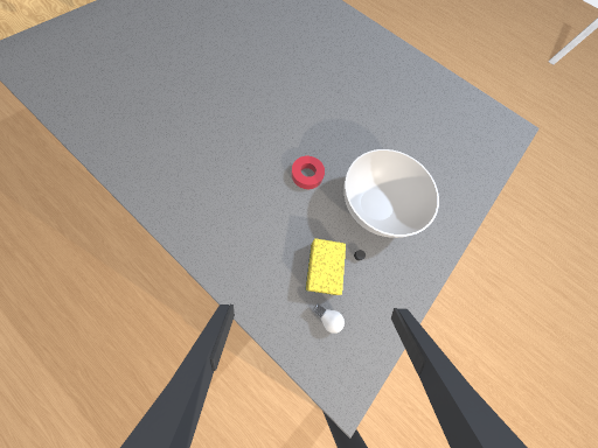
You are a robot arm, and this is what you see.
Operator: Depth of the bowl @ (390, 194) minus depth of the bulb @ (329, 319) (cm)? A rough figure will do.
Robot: Around 11 cm, I think.
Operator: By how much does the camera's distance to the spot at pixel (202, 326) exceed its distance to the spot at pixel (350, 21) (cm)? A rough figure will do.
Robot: 47 cm, approximately.
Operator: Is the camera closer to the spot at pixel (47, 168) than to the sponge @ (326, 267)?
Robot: no
